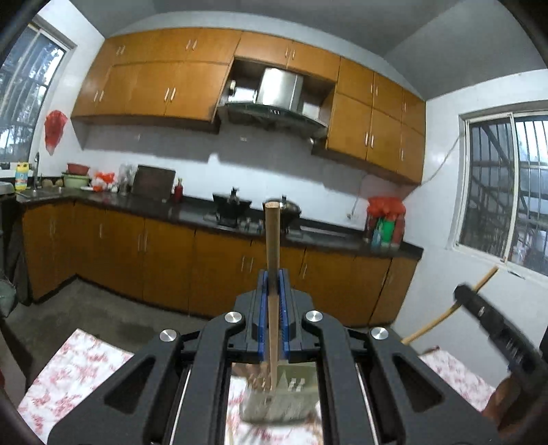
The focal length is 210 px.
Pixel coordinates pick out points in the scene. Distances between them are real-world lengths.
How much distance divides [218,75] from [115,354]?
178.9 cm

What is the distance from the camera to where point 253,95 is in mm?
1732

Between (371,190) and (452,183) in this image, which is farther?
(371,190)

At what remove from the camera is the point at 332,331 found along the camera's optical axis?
0.226ft

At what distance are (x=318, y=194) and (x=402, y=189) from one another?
102.3cm

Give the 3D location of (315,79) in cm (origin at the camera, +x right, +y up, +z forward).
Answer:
(36.4, 123.7, 150.7)

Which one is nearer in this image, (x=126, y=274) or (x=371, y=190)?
(x=126, y=274)

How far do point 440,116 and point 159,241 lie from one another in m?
2.743

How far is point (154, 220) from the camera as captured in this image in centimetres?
125.8

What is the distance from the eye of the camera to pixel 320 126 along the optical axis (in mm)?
1457

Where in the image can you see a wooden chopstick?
(273, 239)

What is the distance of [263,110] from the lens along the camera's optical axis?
1.373 meters

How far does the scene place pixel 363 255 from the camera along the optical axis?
1.513 meters

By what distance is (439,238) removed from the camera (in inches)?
56.12

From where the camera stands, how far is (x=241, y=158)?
183.0cm

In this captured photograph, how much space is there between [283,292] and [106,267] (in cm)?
177.5

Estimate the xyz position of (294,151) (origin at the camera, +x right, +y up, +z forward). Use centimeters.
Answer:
(19.3, 66.2, 189.0)

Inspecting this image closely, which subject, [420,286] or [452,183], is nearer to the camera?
[452,183]

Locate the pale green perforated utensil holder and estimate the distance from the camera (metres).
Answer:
(277, 403), 0.247 metres
